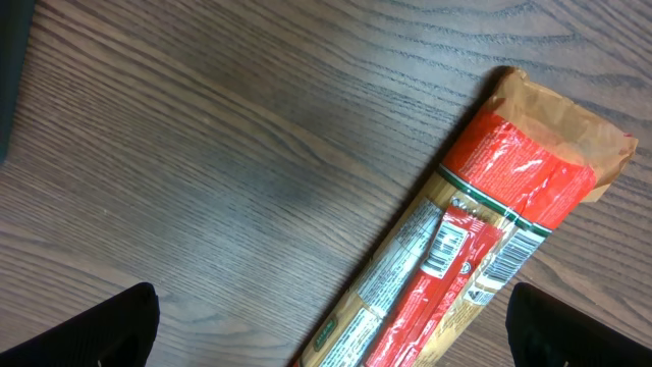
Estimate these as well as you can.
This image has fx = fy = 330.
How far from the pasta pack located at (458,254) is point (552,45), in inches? 5.3 inches
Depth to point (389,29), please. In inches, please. 7.5 inches
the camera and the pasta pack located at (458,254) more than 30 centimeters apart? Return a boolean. False
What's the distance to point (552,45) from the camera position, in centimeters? 19.2 centimeters
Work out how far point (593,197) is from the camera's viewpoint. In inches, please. 8.0 inches
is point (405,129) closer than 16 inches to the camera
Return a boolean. True
